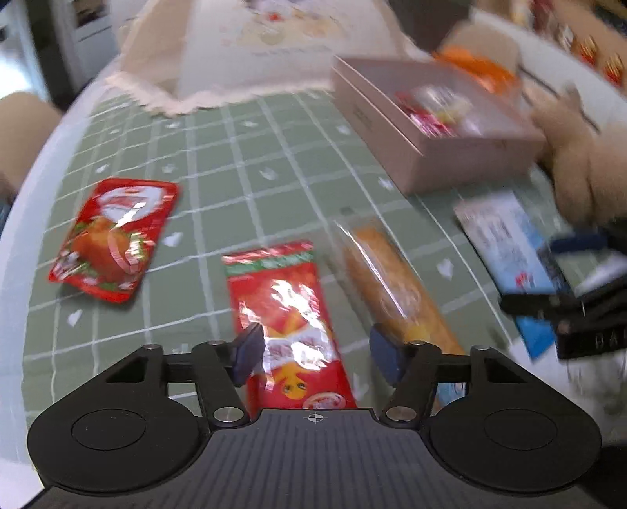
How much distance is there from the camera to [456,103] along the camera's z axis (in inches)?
11.73

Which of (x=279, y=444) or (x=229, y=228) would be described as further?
(x=229, y=228)

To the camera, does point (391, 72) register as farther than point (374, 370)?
Yes

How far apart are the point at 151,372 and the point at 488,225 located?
25.6 cm

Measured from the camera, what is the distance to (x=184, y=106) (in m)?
0.348

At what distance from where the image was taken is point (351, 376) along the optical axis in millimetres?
168

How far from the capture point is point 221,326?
0.183 metres

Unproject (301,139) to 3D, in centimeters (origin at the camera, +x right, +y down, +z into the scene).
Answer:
(-1.5, -12.8, 30.0)

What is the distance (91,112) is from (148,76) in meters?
0.141

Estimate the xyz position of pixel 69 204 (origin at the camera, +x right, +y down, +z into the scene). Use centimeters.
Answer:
(-28.4, -6.2, 24.6)

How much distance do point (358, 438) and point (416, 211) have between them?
22.5cm

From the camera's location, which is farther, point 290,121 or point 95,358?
point 290,121

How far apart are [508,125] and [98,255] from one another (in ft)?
1.552

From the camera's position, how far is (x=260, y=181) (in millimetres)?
262

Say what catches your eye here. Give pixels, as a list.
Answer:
- long red snack packet (286, 325)

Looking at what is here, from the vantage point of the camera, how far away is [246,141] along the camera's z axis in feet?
0.977

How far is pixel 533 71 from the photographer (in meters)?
0.771

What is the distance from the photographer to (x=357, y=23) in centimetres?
36.1
